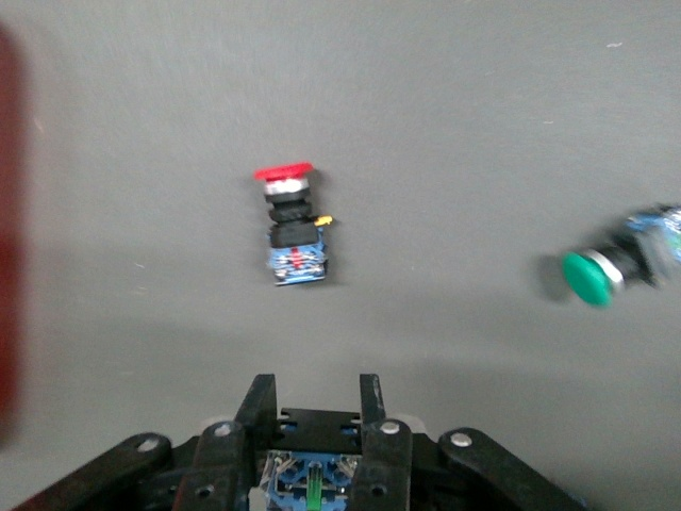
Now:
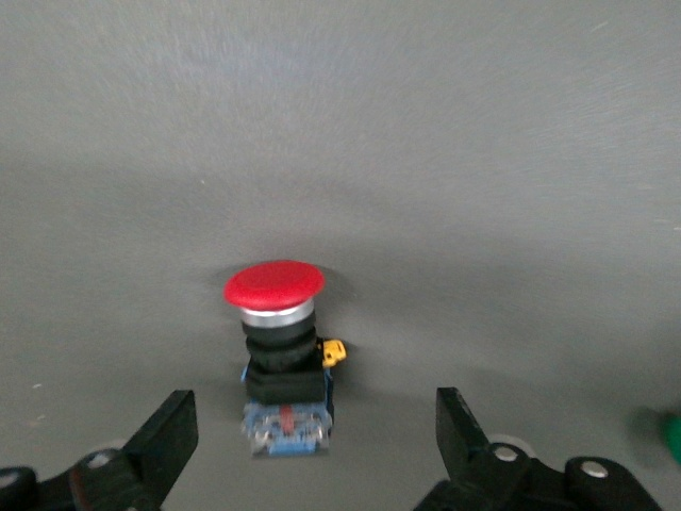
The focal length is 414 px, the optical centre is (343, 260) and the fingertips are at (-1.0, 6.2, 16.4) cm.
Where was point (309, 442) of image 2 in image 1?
[311, 273]
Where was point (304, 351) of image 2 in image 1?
[303, 211]
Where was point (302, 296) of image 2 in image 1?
[299, 173]
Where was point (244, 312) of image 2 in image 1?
[264, 186]
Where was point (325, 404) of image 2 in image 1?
[320, 247]
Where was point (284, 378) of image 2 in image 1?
[291, 228]
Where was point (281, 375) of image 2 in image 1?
[289, 225]
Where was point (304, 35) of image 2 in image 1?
[292, 25]
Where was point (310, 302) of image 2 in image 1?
[306, 181]
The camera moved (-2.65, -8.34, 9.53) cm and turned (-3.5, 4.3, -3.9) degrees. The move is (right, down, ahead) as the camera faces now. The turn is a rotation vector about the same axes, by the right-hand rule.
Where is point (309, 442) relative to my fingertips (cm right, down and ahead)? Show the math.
Same point in image 1: (311, 273)
Lens distortion: small
Corrected for the turn = (311, 273) rotated by (3.5, -4.3, 3.9) degrees = (280, 244)
Disparity in y = 244 - 442 = -198 px
Pixels from centre = 244 - 260 = -16 px
Depth = (focal length × move down - pixels from centre × move ahead) / disparity = (414 × (-8.34) - (-16) × 9.53) / (-198) = (-3452.76 - (-152.48)) / (-198) = -3300.28 / (-198) = 16.7 cm
Right of the camera = (x - centre x) × depth / focal length = (309 - 343) × 16.7 / 414 = -1.4 cm
Down from the camera = (y - centre y) × depth / focal length = (442 - 260) × 16.7 / 414 = 7.3 cm
From the fingertips = (right, down, depth) - fingertips = (-1.4, 7.3, 16.7) - (-1.0, 6.2, 16.4) = (-0.4, 1.1, 0.3) cm
Between the fingers? maybe
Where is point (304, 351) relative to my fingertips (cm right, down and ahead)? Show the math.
Same point in image 1: (303, 211)
Lens distortion: small
Corrected for the turn = (303, 211) rotated by (3.5, -4.3, 3.9) degrees = (275, 181)
Disparity in y = 181 - 351 = -170 px
Pixels from centre = 181 - 260 = -79 px
Depth = (focal length × move down - pixels from centre × move ahead) / disparity = (414 × (-8.34) - (-79) × 9.53) / (-170) = (-3452.76 - (-752.87)) / (-170) = -2699.89 / (-170) = 15.9 cm
Right of the camera = (x - centre x) × depth / focal length = (304 - 343) × 15.9 / 414 = -1.5 cm
Down from the camera = (y - centre y) × depth / focal length = (351 - 260) × 15.9 / 414 = 3.5 cm
From the fingertips = (right, down, depth) - fingertips = (-1.5, 3.5, 15.9) - (-1.0, 6.2, 16.4) = (-0.5, -2.7, -0.5) cm
Between the fingers? no
